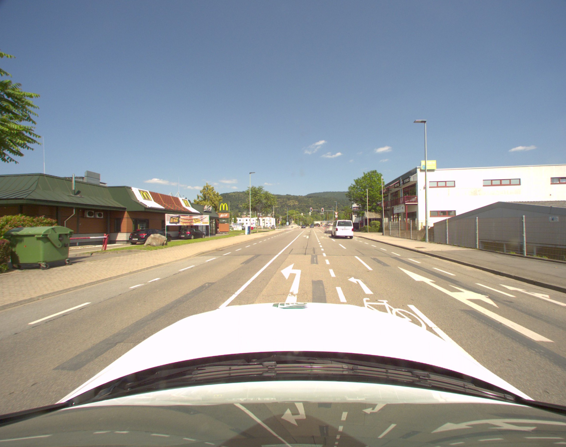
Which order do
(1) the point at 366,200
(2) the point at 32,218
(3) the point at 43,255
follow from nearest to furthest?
(3) the point at 43,255
(2) the point at 32,218
(1) the point at 366,200

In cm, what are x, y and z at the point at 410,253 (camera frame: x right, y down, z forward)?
(643, 162, 1100)

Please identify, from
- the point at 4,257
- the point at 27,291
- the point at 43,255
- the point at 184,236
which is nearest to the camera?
the point at 27,291

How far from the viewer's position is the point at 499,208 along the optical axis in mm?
15623

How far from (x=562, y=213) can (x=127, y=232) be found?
31.2m

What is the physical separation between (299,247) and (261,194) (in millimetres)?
29480

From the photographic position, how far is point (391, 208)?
36496 mm

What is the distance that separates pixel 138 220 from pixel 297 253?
18.4m

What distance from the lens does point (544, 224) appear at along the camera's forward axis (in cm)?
1262

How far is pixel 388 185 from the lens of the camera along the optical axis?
131 ft

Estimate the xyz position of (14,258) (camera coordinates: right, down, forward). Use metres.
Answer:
(-8.81, 1.17, 6.83)

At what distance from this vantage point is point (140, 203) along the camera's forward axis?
19874 mm

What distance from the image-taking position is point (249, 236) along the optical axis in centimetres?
2598

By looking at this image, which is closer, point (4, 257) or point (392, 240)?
point (4, 257)

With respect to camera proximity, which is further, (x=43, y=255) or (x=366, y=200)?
(x=366, y=200)

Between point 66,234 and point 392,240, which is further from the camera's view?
point 392,240

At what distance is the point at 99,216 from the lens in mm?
18556

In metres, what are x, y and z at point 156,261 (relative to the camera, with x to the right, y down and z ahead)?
(-5.78, 1.73, 9.40)

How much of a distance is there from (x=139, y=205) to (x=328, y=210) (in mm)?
46663

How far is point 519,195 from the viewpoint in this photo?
27439mm

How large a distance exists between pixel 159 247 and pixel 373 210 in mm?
33220

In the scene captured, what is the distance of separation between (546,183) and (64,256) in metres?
46.1

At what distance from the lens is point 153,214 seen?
75.2 ft
